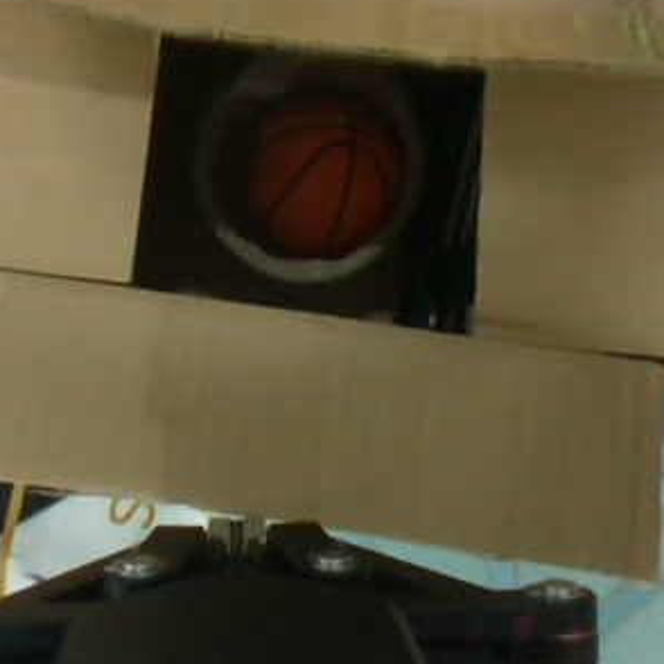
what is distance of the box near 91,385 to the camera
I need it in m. 0.270 metres
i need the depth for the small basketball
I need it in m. 0.366 metres
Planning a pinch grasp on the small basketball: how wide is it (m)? 0.057 metres
